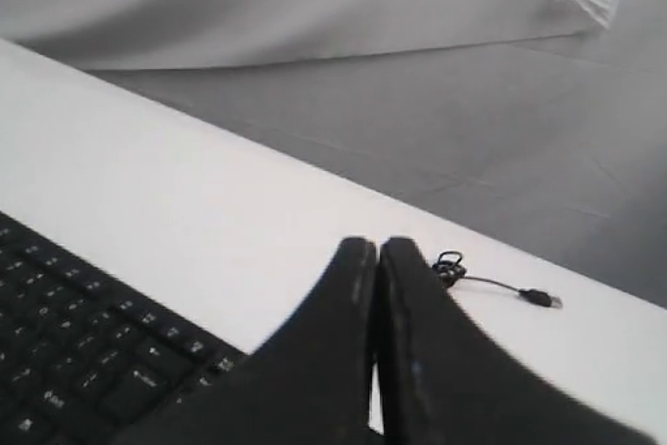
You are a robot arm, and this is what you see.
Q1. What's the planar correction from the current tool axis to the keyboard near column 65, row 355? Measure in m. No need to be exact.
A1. 0.17 metres to the left, then 0.17 metres down

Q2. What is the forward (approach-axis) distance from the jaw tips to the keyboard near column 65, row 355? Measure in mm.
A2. about 206 millimetres

